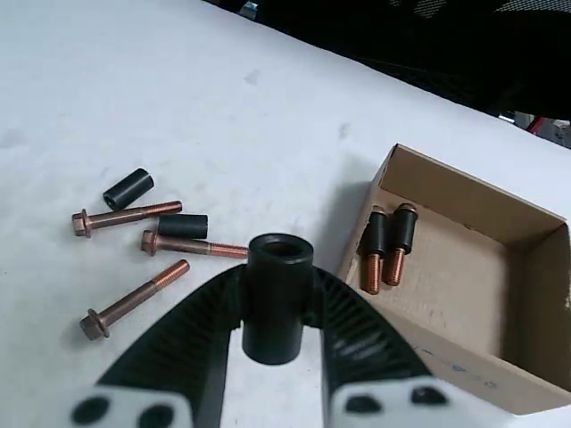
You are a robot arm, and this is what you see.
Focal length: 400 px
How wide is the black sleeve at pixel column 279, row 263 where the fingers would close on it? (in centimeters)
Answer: 2.1
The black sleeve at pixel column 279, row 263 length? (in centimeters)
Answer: 4.3
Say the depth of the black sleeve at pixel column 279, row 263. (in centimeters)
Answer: 11.6
